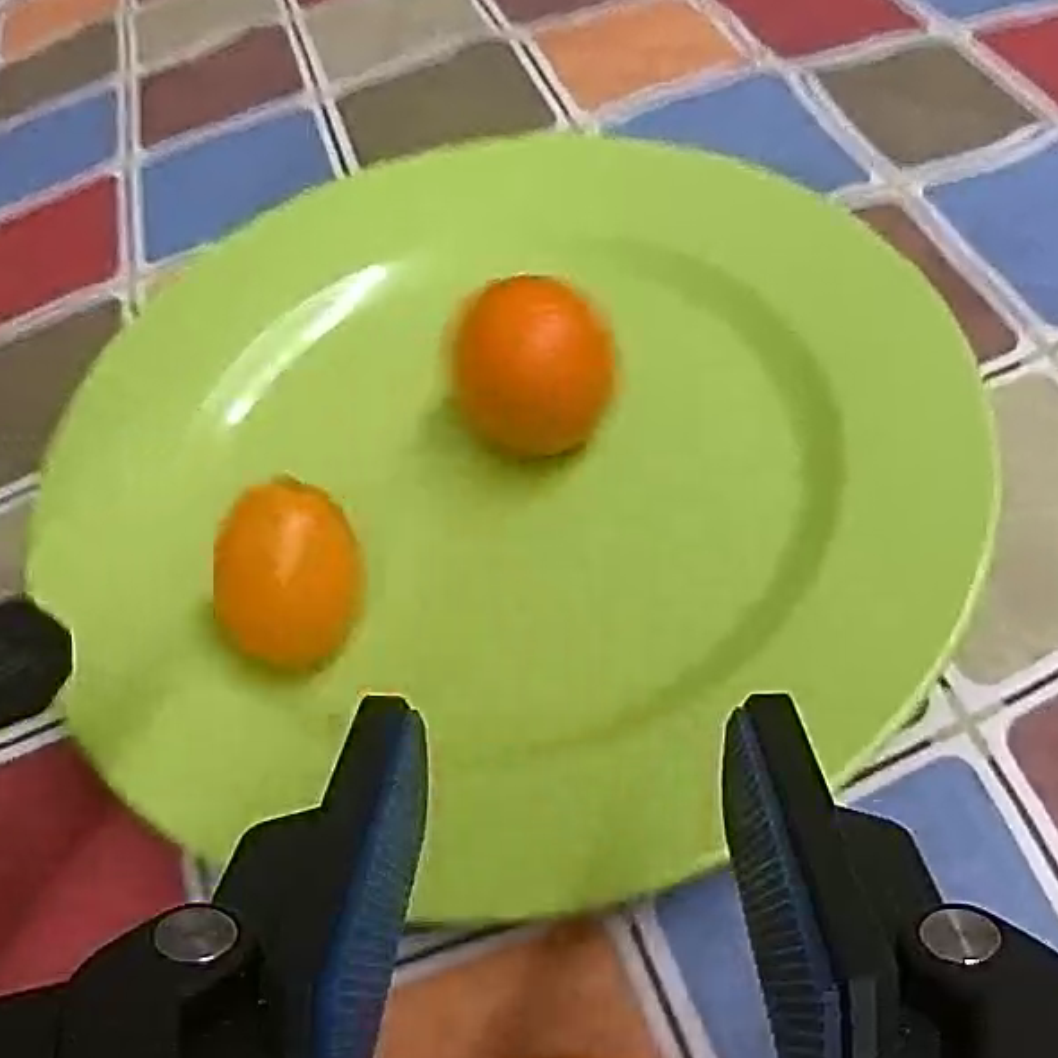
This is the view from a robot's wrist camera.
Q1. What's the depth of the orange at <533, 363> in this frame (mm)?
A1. approximately 230 millimeters

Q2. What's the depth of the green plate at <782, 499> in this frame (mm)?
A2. approximately 238 millimeters

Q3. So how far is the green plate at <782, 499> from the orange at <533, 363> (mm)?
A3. approximately 62 millimeters

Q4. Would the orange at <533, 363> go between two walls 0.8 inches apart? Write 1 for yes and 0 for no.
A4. 0

